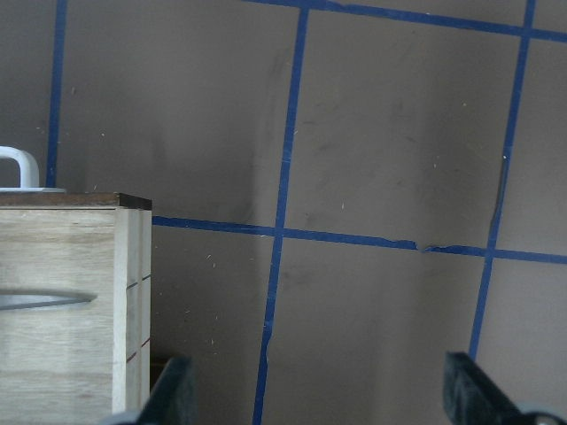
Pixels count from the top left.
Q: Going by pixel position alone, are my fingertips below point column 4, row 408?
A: no
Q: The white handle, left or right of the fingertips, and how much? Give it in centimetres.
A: 20.0 centimeters to the left
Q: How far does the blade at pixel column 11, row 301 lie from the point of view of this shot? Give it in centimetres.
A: approximately 32.7 centimeters
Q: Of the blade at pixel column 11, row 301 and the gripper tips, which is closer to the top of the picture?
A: the blade at pixel column 11, row 301
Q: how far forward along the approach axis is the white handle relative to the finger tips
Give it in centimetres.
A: approximately 14.4 centimeters
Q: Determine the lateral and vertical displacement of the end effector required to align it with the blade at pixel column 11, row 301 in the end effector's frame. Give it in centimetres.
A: 23.2 centimeters to the left, 2.9 centimeters down
